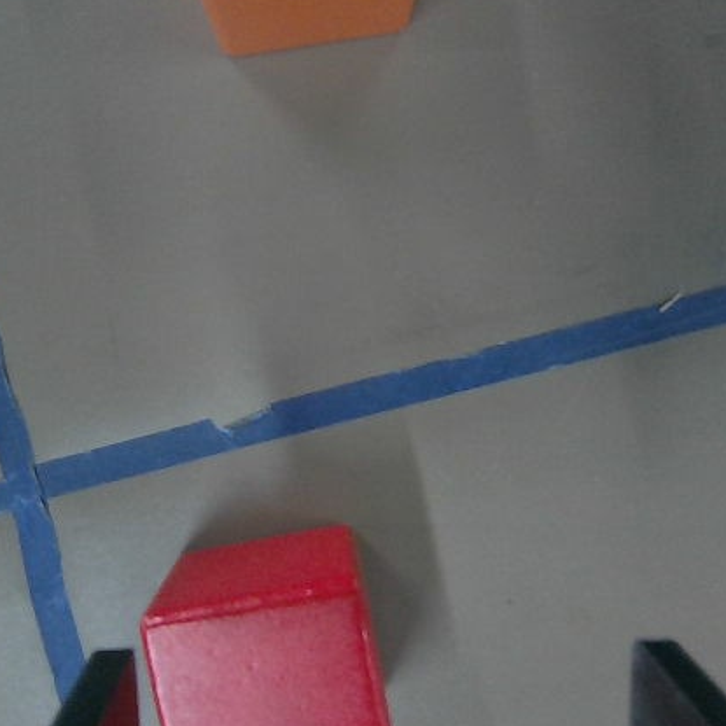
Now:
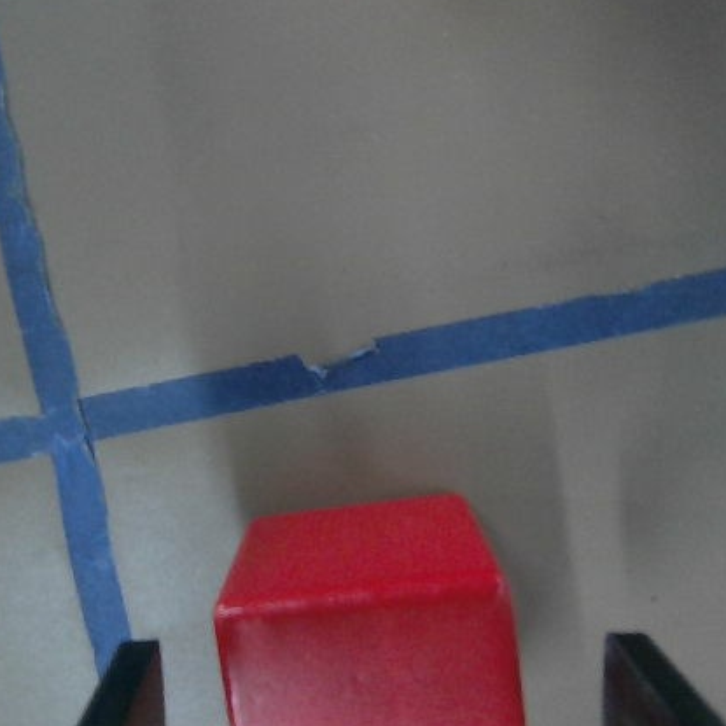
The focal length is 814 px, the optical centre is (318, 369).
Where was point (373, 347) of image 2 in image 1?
[269, 410]
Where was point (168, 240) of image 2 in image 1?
[102, 334]
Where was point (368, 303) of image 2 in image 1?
[264, 376]
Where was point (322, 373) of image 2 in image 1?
[230, 433]
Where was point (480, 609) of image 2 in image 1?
[341, 606]
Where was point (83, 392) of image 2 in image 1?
[37, 460]
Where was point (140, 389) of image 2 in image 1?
[84, 454]
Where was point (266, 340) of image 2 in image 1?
[184, 409]
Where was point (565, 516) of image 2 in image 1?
[432, 538]
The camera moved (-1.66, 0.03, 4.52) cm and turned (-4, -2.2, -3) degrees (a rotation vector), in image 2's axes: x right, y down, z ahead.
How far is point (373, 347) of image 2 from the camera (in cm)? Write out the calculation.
Match in image 1: (269, 410)
Lens distortion: small
Corrected for the turn = (269, 410) rotated by (4, 2.2, 3) degrees = (300, 351)
Shift in x = 300 - 373 = -73 px
Pixels from centre = 300 - 318 = -18 px
Depth = (focal length * move right - pixels from centre * move ahead) / shift = (814 * (-1.66) - (-18) * 4.52) / (-73) = (-1351.24 - (-81.36)) / (-73) = -1269.88 / (-73) = 17.4 cm
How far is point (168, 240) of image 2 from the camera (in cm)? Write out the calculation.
Match in image 1: (102, 334)
Lens distortion: small
Corrected for the turn = (102, 334) rotated by (4, 2.2, 3) degrees = (138, 267)
Shift in x = 138 - 168 = -30 px
Pixels from centre = 138 - 318 = -180 px
Depth = (focal length * move right - pixels from centre * move ahead) / shift = (814 * (-1.66) - (-180) * 4.52) / (-30) = (-1351.24 - (-813.6)) / (-30) = -537.64 / (-30) = 17.9 cm
